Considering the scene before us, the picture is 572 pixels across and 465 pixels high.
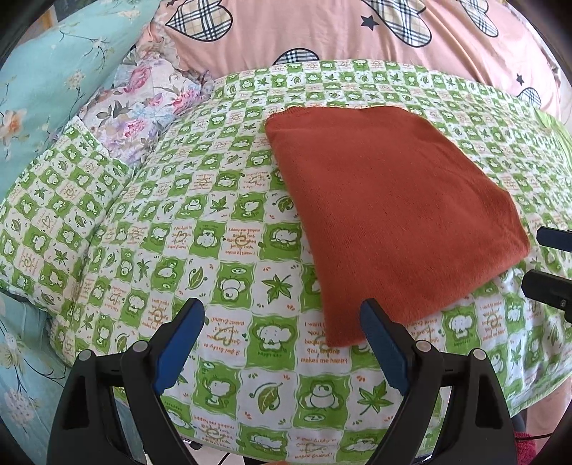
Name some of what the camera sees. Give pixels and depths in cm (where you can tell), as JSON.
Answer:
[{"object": "green-and-white checked sheet", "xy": [200, 250], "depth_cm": 22.4}, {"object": "rust-orange cloth", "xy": [389, 214], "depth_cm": 16.3}, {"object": "teal floral pillow", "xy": [49, 93]}, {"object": "floral cushion", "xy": [142, 107], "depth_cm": 37.6}, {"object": "green checked pillow", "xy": [53, 214]}]

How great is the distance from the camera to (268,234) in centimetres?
22.3

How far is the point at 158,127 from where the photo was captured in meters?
0.422

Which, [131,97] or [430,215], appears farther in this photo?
[131,97]

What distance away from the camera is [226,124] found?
388mm

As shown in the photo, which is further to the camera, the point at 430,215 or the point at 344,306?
the point at 430,215

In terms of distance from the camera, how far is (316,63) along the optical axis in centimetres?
40.9

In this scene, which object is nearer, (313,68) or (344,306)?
(344,306)

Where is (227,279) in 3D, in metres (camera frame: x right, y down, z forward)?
(-0.050, 0.037, 0.200)

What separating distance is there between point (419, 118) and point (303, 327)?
318 millimetres

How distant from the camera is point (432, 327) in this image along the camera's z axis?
0.443 ft

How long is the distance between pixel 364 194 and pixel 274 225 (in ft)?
0.314

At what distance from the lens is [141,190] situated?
0.326 metres

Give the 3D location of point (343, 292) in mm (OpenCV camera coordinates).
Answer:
(41, 35, 137)

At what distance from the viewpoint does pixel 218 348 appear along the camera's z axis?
16.0 centimetres

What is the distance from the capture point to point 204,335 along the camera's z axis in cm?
16.8

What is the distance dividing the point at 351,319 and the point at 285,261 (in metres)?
0.088

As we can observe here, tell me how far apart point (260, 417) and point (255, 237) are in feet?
0.550
